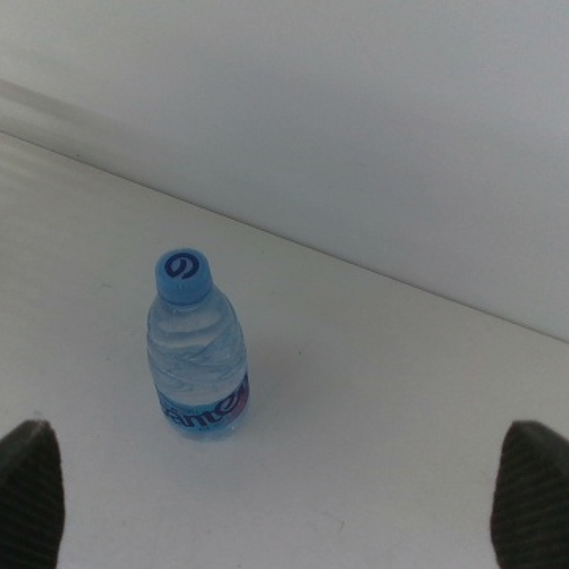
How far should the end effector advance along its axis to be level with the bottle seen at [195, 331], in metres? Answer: 0.293 m
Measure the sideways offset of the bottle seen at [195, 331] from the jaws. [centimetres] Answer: left 3.2 cm
